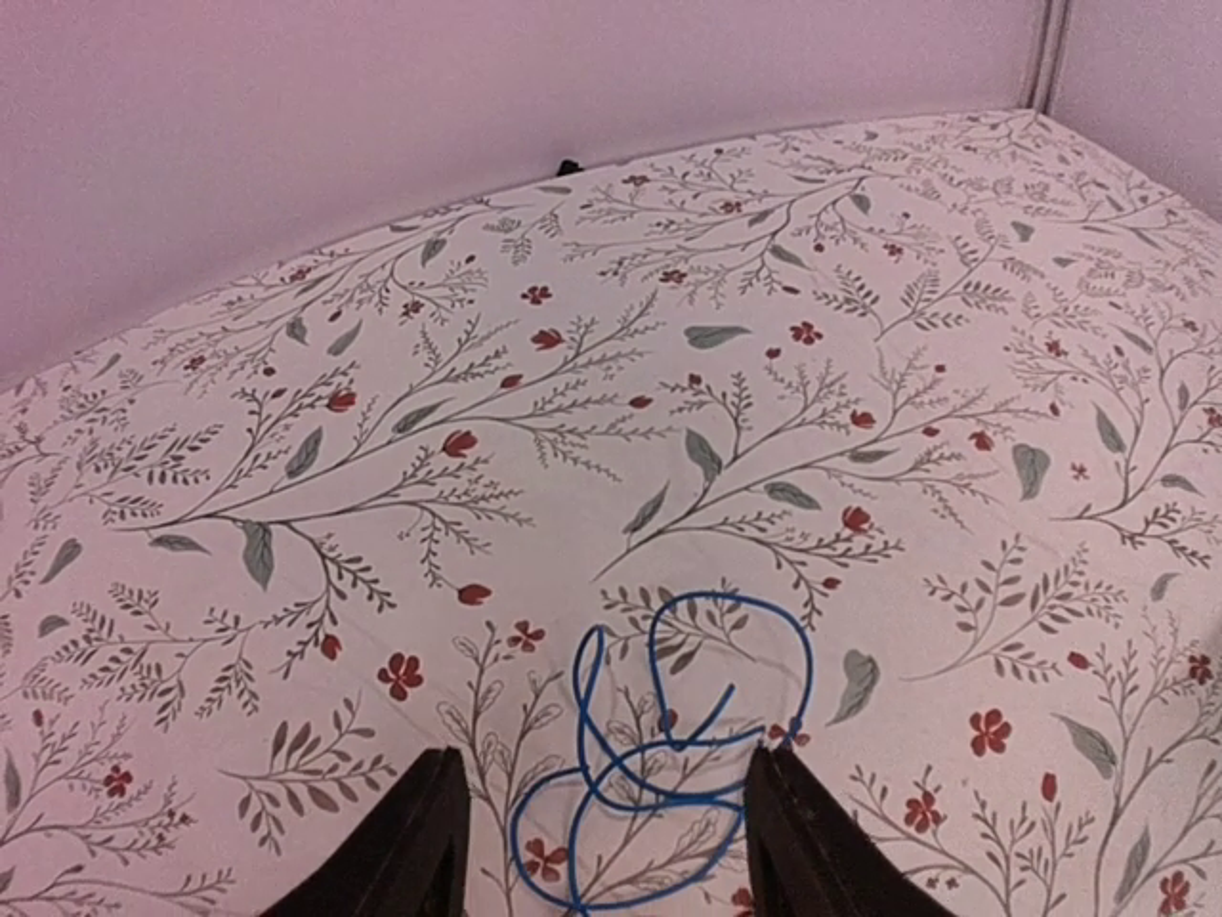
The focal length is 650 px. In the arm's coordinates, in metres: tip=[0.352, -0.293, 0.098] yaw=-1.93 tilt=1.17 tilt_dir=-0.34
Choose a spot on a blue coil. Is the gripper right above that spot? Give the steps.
Blue coil: at (722, 797)
Where the gripper would land: (626, 848)
Error right in the image ≈ 0.029 m
Error up in the image ≈ 0.014 m
Image right, in the arm's axes = (cos(yaw), sin(yaw)) = (cos(-1.93), sin(-1.93)) = (-0.352, -0.936)
Image up, in the arm's axes = (-sin(yaw), cos(yaw)) = (0.936, -0.352)
Move = error right * image right + error up * image up = 0.029 * (-0.352, -0.936) + 0.014 * (0.936, -0.352) = (0.003, -0.032) m
Goal = tip + move = (0.352, -0.293) + (0.003, -0.032) = (0.355, -0.325) m
Length of the move = sqrt(0.003^2 + (-0.032)^2) = 0.032 m
Lined up (within 0.02 m)? 0.032 >= 0.02, so no
